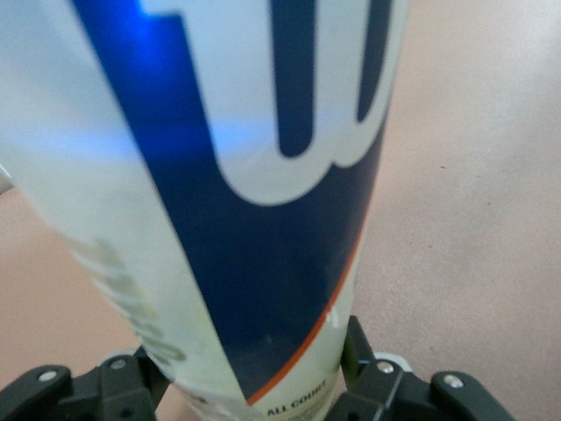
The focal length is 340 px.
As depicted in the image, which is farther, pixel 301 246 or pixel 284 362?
pixel 284 362

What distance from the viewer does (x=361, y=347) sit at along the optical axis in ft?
0.416

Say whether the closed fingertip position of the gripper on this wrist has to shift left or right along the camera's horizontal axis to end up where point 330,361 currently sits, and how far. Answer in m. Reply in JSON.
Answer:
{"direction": "right", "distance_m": 0.025}

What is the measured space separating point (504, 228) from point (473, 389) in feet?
0.565

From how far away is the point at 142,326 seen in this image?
0.258 feet

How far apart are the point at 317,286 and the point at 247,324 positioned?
0.056ft

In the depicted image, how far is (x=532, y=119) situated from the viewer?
1.034 feet

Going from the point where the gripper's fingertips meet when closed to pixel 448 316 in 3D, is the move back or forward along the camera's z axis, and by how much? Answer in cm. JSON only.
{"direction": "forward", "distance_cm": 3.2}

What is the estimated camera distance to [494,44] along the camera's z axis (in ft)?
1.426

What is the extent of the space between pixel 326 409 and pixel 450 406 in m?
0.056

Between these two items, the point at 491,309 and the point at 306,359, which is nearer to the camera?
the point at 306,359

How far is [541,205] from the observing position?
244mm

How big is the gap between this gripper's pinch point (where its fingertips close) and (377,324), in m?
0.073

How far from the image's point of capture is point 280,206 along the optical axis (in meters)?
0.057

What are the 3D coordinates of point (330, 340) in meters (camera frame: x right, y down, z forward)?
(0.013, 0.036, 0.096)

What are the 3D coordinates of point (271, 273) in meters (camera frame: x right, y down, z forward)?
(-0.002, 0.011, 0.065)

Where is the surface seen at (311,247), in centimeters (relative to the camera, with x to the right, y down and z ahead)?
(0.5, 0.6, 6.5)

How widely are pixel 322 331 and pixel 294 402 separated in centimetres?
3.5

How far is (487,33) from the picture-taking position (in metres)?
0.458

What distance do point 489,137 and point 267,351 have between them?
312 mm

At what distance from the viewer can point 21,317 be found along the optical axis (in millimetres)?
229

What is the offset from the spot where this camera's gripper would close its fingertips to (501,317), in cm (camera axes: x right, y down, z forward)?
(13.5, -0.3, 2.7)

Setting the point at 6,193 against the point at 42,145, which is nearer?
the point at 42,145

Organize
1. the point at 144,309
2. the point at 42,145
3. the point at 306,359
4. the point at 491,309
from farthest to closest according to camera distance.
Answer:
1. the point at 491,309
2. the point at 306,359
3. the point at 144,309
4. the point at 42,145

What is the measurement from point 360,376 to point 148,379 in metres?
0.074

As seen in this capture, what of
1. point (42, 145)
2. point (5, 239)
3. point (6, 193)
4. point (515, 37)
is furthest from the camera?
point (515, 37)

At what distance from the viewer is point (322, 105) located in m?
0.051
